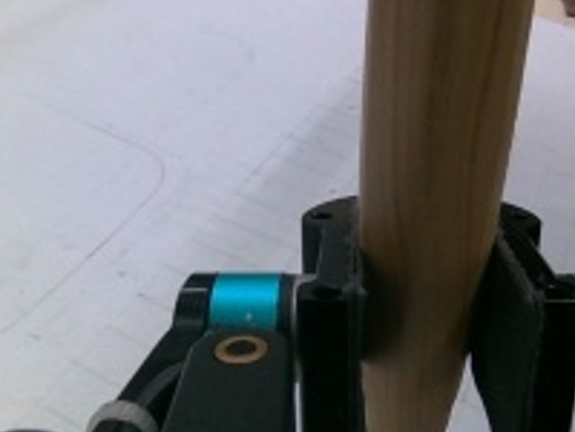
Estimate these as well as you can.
> Less than 40 inches from the camera: is that where pixel [208, 1] is?
Yep.
> Less than 7 inches from the camera: is that where the wooden handle near [447, 93] is?
Yep.
> Less than 2 inches from the camera: is that where pixel [421, 283] is?
Nope.
> Less than 10 inches from the camera: is that where pixel [303, 36] is?
Nope.
> Less than 2 inches from the camera: is that where pixel [291, 312] is?
Nope.
> Less than 2 inches from the camera: is that where pixel [521, 378] is?
Nope.
> Work out how far pixel [237, 370] is from the camera's viewpoint. (Unit: inches)
2.7 inches.
> Quick one: depth of pixel [130, 122]? (Unit: inches)
14.4 inches.
